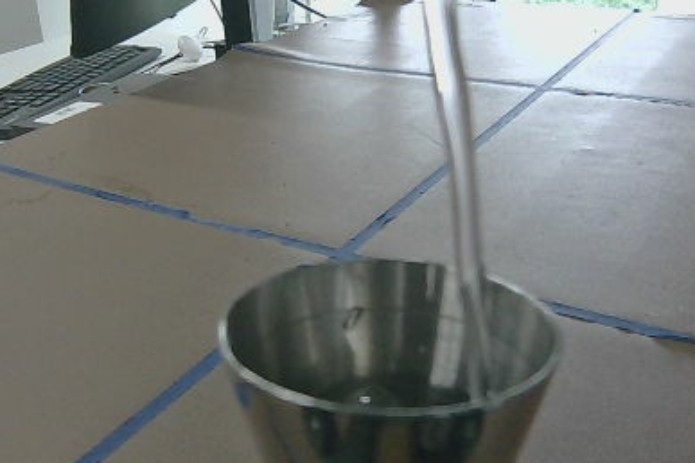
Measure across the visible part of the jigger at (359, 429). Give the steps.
True span ≈ 6.1 cm
Endpoints: (252, 429), (527, 429)
Span in the image = 527 − 252 = 275 px
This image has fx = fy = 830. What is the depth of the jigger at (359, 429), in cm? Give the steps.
Distance = focal length × true span ÷ span in the image = 830 × 6.1 ÷ 275 = 18.4 cm
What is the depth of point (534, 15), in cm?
116.5
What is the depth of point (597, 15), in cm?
114.5
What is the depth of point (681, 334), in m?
0.438
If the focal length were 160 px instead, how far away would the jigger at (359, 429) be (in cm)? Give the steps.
Distance = focal length × true span ÷ span in the image = 160 × 6.1 ÷ 275 = 3.5 cm
